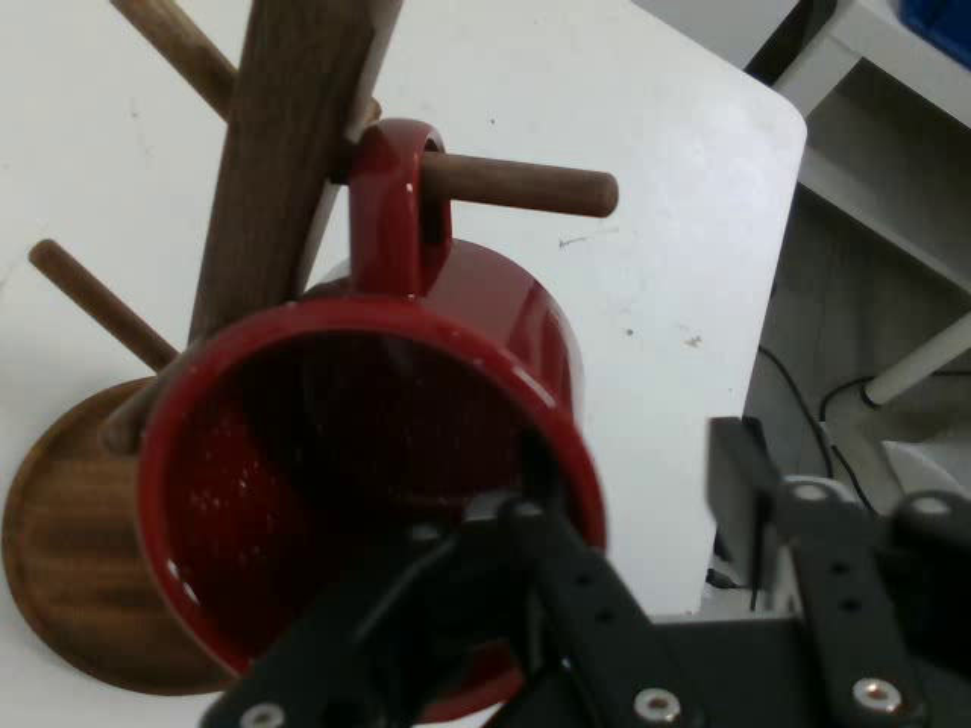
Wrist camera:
- Which appears later when sweeping across the photo from left to right, the peg or the red mug?
- the peg
- From the camera's view, which of left or right makes the statement 'the red mug lies to the ___ of the peg' true?
- left
- Measuring distance in pixels from the image's bottom edge, which of the peg or the red mug is closer?
- the red mug
